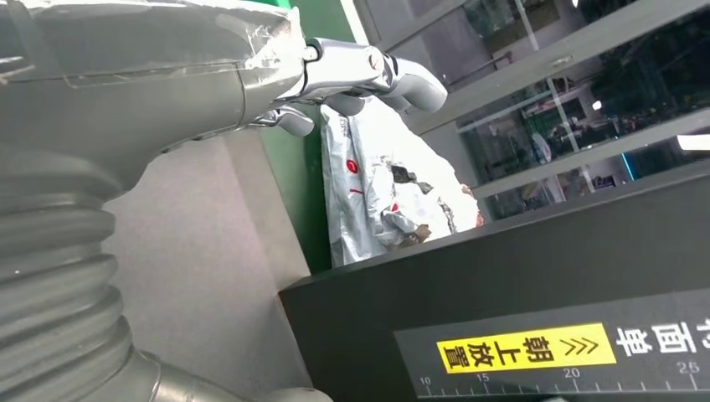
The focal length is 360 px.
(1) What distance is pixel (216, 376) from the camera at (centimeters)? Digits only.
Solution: 21.2
